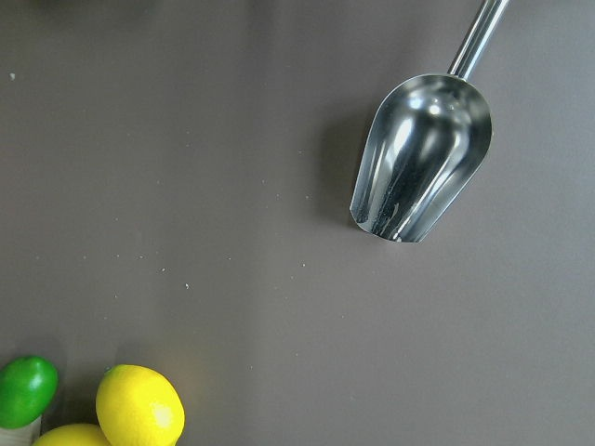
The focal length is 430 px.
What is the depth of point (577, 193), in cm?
39.1
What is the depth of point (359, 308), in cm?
40.6
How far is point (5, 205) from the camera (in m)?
0.411
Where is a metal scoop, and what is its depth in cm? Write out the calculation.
Position in the image: (430, 132)
Edges: (385, 99), (491, 134)
Apparent size = sqrt((491 - 385)**2 + (134 - 99)**2) = 112 px
Physical size ~ 9.1 cm
Distance = focal length * physical size / apparent size = 430 * 9.1 / 112 = 34.9 cm
